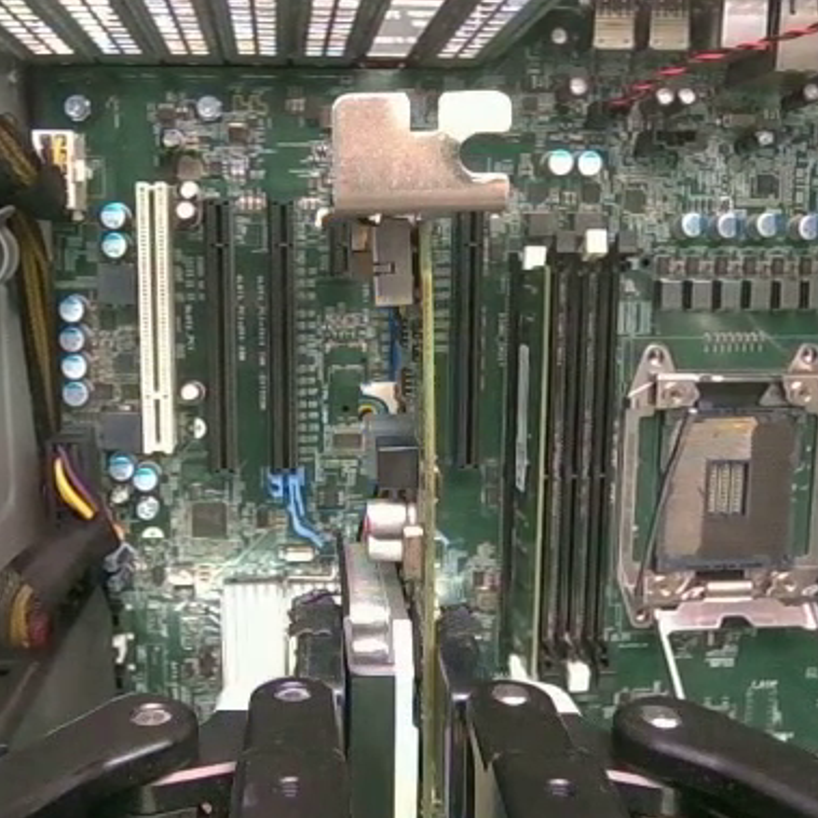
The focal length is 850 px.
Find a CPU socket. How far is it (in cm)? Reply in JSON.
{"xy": [726, 473], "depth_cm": 29.9}
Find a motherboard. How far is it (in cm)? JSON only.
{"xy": [296, 344], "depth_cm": 28.3}
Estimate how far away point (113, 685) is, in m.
0.272
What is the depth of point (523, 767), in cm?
8.9
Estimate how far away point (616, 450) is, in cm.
29.6
